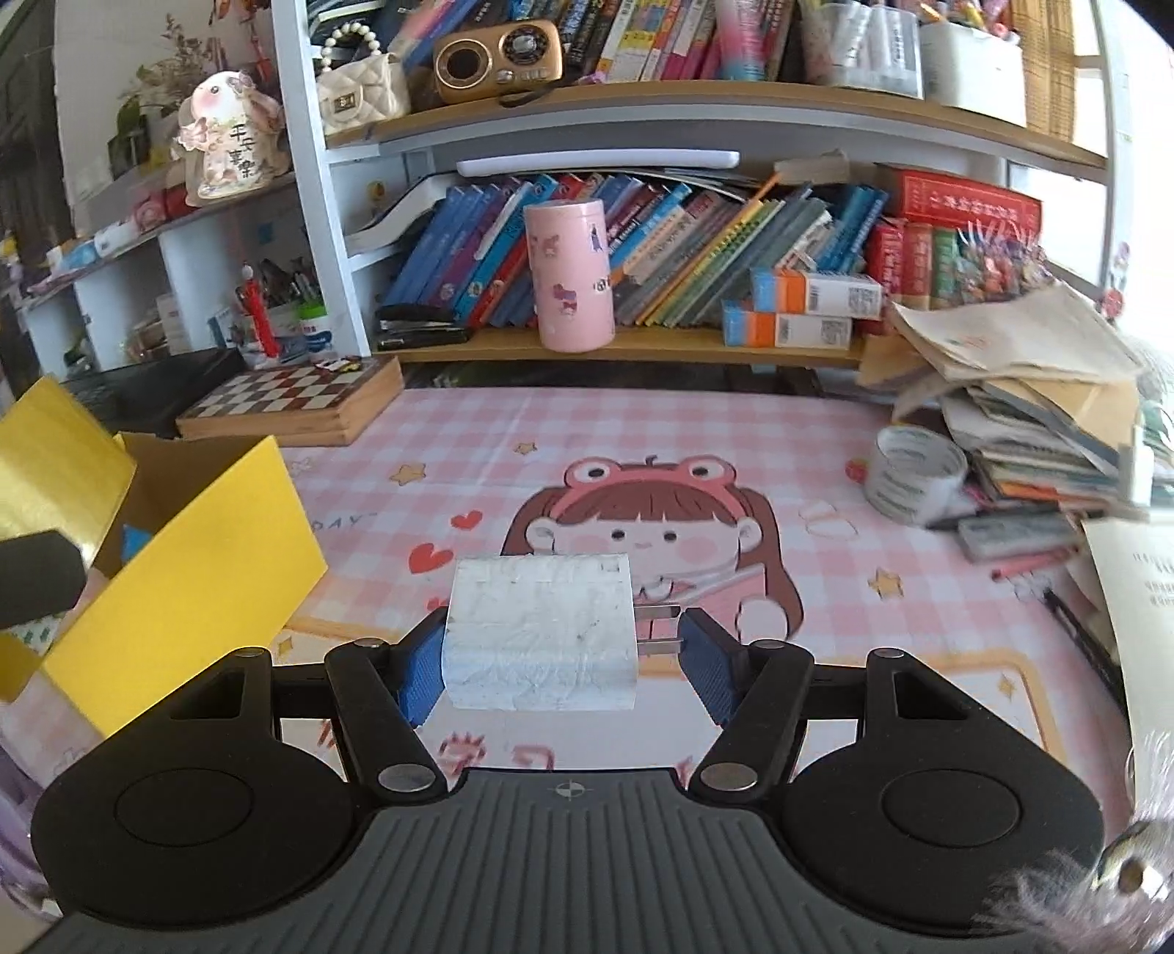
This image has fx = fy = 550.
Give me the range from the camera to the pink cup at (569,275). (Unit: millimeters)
533mm.
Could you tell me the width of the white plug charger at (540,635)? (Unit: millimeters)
42mm.
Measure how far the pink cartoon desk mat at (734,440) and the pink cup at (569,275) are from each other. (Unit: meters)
0.236m.
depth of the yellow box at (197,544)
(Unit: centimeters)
26.2cm.
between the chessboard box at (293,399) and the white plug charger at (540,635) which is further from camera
The chessboard box.
